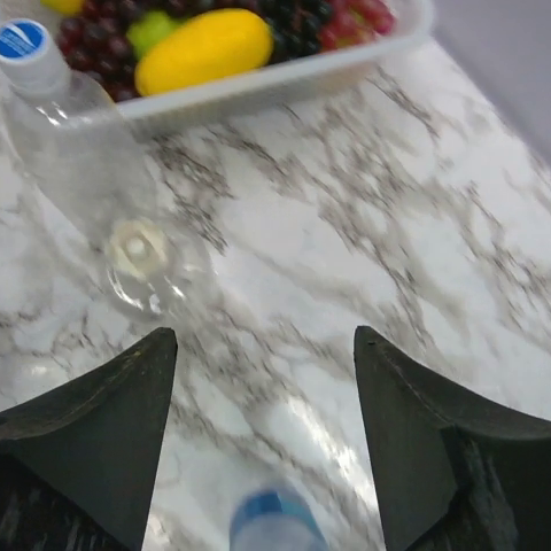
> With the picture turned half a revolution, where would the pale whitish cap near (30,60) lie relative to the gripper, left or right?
right
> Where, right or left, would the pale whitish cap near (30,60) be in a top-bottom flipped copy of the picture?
left
